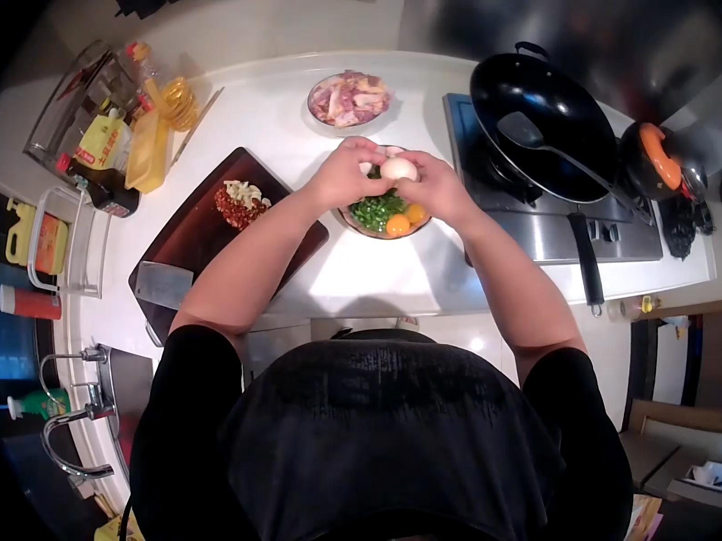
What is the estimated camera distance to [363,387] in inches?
8.60

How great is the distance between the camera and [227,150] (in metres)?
0.499

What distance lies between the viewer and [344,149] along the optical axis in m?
0.325

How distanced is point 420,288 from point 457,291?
0.068m

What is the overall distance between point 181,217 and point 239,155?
173 millimetres

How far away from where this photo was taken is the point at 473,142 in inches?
19.63

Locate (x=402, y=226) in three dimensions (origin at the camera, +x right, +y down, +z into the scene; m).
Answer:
(0.067, -0.071, 0.445)

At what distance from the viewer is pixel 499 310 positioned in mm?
291

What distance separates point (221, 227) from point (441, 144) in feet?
1.552

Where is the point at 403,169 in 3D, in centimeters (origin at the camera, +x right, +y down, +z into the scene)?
(5.3, -13.1, 34.2)

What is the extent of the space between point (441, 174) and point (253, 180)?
34.7cm

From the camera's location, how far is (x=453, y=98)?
0.520 meters

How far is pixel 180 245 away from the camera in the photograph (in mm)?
458

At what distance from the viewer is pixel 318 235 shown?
46.1 centimetres

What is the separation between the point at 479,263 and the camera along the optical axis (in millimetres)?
295

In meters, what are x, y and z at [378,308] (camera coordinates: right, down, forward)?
(0.030, 0.064, 0.465)

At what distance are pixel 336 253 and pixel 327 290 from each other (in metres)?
0.067

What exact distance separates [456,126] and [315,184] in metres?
0.388
